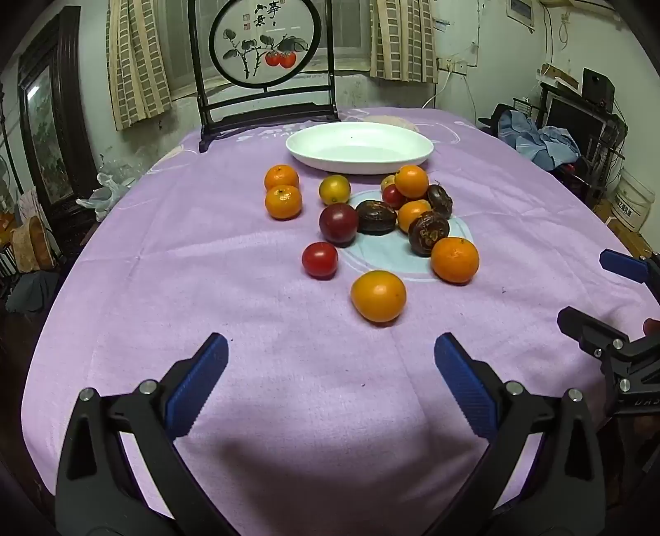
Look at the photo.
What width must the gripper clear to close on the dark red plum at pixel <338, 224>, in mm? Around 37 mm across.
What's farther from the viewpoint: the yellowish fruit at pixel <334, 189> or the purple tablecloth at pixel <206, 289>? The yellowish fruit is the farther one.
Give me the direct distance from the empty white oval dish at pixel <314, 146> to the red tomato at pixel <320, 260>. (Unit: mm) That's roughly 322 mm.
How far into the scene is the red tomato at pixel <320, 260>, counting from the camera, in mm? It's 207 mm away.
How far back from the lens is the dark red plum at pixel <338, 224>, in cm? Maybe 23.1 cm.
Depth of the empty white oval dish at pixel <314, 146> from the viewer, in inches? 17.5 in, roughly.
